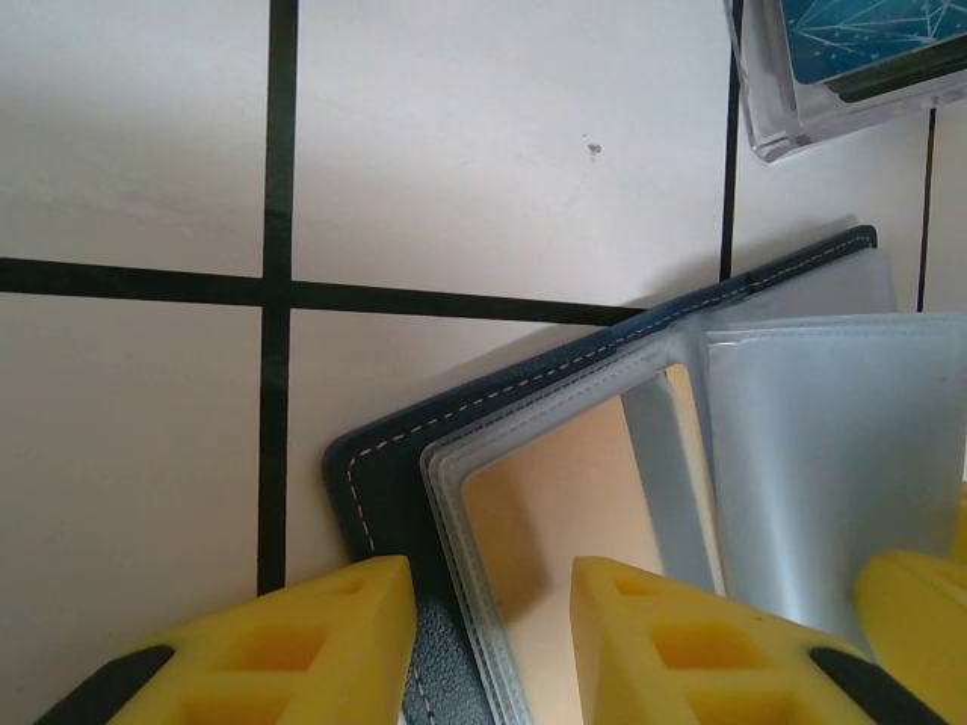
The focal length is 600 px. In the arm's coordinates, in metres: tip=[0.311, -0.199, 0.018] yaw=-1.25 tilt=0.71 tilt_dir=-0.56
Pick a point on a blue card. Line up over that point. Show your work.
Blue card: at (861, 38)
Going straight down, the gripper lands at: (483, 579)
Offset right in the image ~ 0.084 m
Offset up in the image ~ 0.102 m
Image right, in the arm's axes = (cos(yaw), sin(yaw)) = (cos(-1.25), sin(-1.25)) = (0.315, -0.949)
Image up, in the arm's axes = (-sin(yaw), cos(yaw)) = (0.949, 0.315)
Move = offset right * image right + offset up * image up = 0.084 * (0.315, -0.949) + 0.102 * (0.949, 0.315) = (0.123, -0.048) m
Goal = tip + move = (0.311, -0.199) + (0.123, -0.048) = (0.434, -0.247) m
Length of the move = sqrt(0.123**2 + (-0.048)**2) = 0.132 m
Lined up before moving (within 0.02 m)? 0.132 >= 0.02, so no
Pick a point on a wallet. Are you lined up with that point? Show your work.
Wallet: at (378, 476)
Going straight down, the gripper lands at: (483, 579)
Offset right in the image ~ -0.016 m
Offset up in the image ~ 0.018 m
Image right, in the arm's axes = (cos(yaw), sin(yaw)) = (cos(-1.25), sin(-1.25)) = (0.315, -0.949)
Image up, in the arm's axes = (-sin(yaw), cos(yaw)) = (0.949, 0.315)
Move = offset right * image right + offset up * image up = -0.016 * (0.315, -0.949) + 0.018 * (0.949, 0.315) = (0.012, 0.021) m
Goal = tip + move = (0.311, -0.199) + (0.012, 0.021) = (0.323, -0.178) m
Length of the move = sqrt(0.012**2 + 0.021**2) = 0.024 m
Lined up (within 0.02 m)? 0.024 >= 0.02, so no
